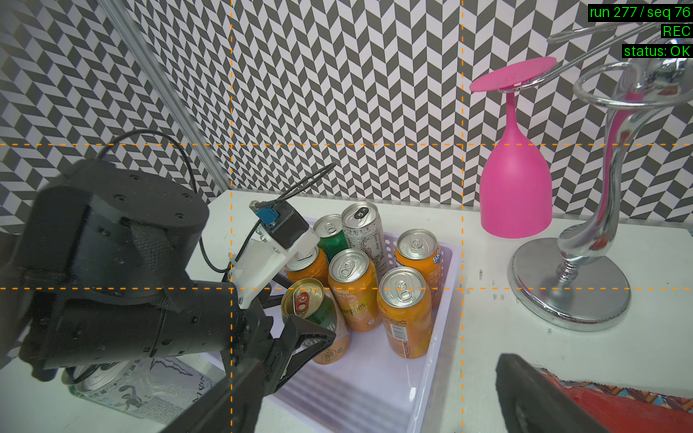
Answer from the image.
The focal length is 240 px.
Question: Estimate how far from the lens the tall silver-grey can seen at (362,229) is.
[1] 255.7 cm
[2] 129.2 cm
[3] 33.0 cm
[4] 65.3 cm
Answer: [3]

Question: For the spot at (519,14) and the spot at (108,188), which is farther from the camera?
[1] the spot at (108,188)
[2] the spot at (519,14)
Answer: [2]

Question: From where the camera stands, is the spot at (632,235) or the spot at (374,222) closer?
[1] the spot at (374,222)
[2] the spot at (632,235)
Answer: [1]

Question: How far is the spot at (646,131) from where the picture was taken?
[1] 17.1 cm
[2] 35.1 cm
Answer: [2]

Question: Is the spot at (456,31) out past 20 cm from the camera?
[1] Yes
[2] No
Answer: [1]

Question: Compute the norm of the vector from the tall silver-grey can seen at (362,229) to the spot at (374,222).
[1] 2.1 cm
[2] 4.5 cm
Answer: [1]

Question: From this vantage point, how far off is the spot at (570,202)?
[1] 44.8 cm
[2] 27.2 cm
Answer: [1]

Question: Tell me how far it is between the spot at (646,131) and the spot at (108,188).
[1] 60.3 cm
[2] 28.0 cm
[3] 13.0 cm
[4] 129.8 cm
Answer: [1]

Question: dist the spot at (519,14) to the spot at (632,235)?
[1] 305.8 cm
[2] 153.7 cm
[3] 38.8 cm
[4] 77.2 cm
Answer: [3]

